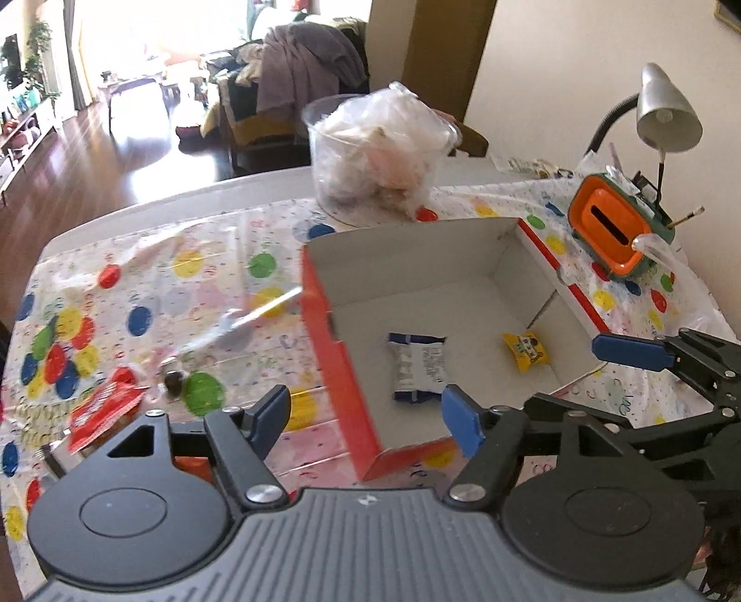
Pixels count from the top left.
small yellow wrapped sweet pixel: column 526, row 352
pixel of the blue-and-white foil snack packet: column 419, row 366
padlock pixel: no padlock in view
